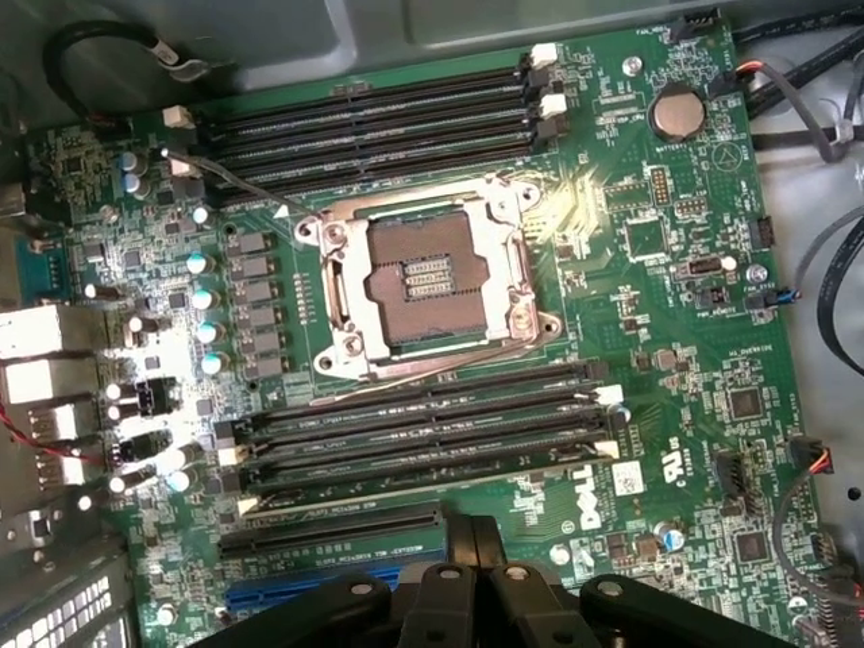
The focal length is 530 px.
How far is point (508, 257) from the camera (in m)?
0.217
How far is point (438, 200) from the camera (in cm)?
22.1
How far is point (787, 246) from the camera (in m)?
0.230
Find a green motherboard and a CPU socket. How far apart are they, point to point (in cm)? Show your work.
Green motherboard: at (645, 235), depth ≈ 22.0 cm
CPU socket: at (427, 277), depth ≈ 22.1 cm
Difference across the image ≈ 9.3 cm
Depth difference = 22.1 − 22.0 = 0.1 cm
Straight-line distance = √(difference across the image² + depth difference²) = √(9.3² + 0.1²) = 9.3 cm
